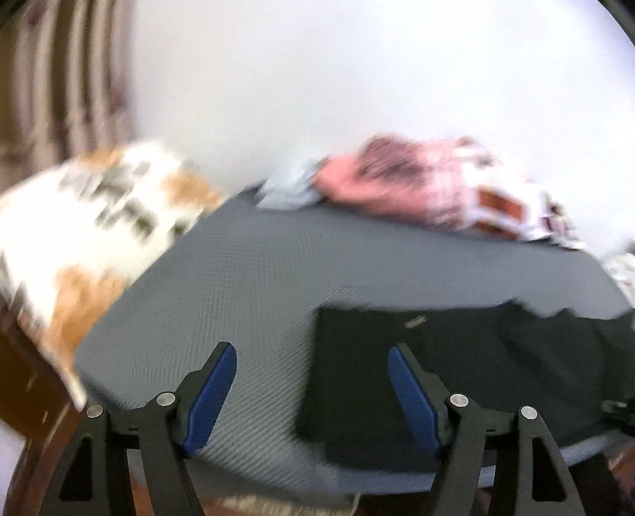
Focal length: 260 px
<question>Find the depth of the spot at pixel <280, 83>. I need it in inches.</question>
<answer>around 23.7 in</answer>
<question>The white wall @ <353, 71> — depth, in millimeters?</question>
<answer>around 561 mm</answer>
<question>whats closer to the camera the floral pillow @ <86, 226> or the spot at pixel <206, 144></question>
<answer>the floral pillow @ <86, 226></answer>
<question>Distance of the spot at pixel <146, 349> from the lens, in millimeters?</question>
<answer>around 255 mm</answer>
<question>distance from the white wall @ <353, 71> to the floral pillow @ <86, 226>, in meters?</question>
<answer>around 0.695 m</answer>
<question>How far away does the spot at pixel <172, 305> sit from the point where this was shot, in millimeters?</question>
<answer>around 321 mm</answer>
